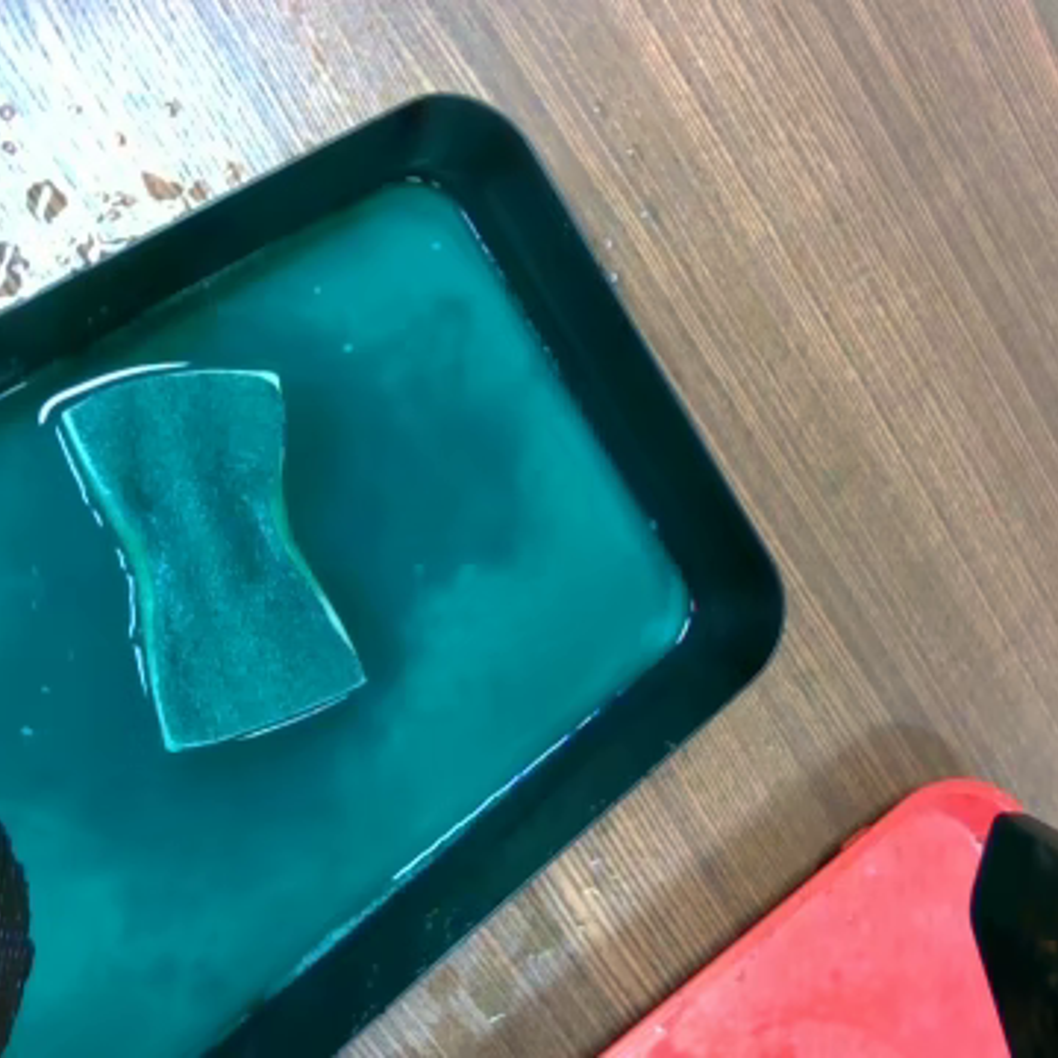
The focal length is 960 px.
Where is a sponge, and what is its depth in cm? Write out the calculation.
Location: (168, 436)
Edges: (157, 371), (262, 729)
Apparent size = sqrt((262 - 157)**2 + (729 - 371)**2) = 373 px
True size ~ 9.1 cm
Depth = focal length * true size / apparent size = 960 * 9.1 / 373 = 23.4 cm
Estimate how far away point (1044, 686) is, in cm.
38.1
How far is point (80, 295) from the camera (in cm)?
22.8
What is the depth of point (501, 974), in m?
0.288
